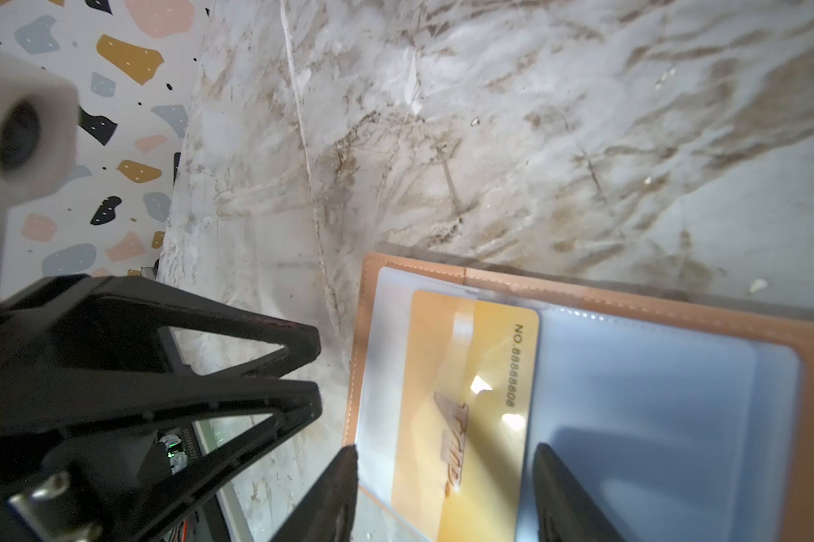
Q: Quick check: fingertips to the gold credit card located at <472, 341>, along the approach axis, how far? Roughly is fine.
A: 3 cm
